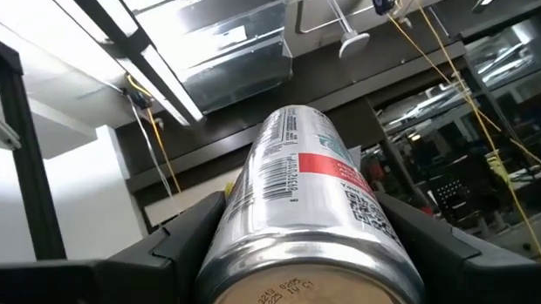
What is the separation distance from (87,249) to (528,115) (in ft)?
18.27

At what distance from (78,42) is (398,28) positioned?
363.8 centimetres

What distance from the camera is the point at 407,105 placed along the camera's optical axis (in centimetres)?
361.6

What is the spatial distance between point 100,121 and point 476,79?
4.80 meters

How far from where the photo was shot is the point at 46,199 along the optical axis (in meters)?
0.54

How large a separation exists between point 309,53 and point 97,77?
2.51m

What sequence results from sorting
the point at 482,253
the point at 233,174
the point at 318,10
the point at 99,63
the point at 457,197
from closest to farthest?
1. the point at 482,253
2. the point at 457,197
3. the point at 99,63
4. the point at 318,10
5. the point at 233,174

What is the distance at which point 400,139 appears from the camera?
353.9 cm

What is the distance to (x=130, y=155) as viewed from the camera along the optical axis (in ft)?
11.91

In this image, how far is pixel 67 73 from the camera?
8.469 ft

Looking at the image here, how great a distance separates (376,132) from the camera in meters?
3.56

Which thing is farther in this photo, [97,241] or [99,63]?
[97,241]

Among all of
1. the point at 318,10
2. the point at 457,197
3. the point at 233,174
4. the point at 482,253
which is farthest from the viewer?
the point at 233,174

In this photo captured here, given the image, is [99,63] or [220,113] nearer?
[99,63]

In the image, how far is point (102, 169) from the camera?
335.8 centimetres

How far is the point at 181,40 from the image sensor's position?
2.18 metres

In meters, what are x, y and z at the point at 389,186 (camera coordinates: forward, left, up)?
(3.451, -1.474, -0.432)

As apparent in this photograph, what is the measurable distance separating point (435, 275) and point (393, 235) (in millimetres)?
14

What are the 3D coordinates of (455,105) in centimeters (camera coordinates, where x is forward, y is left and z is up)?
(358.1, -240.1, 59.9)

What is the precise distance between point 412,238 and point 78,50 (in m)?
2.85

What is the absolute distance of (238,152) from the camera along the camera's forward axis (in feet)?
11.88

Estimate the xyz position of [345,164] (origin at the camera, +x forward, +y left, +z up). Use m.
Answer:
(0.099, -0.027, -0.004)

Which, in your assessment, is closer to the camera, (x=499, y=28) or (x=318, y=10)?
(x=318, y=10)
